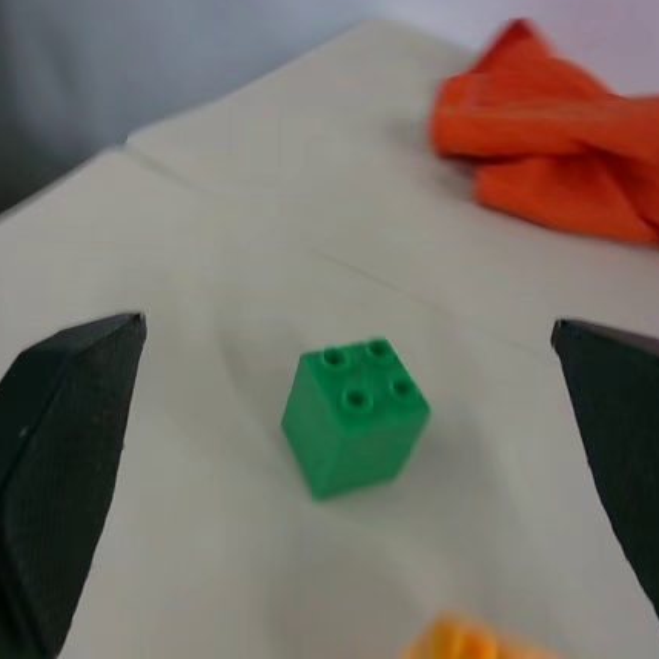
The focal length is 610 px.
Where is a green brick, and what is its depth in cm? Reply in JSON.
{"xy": [354, 420], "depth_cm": 17.0}
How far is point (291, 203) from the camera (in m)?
0.308
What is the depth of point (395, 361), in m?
0.190
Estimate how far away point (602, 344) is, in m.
0.088
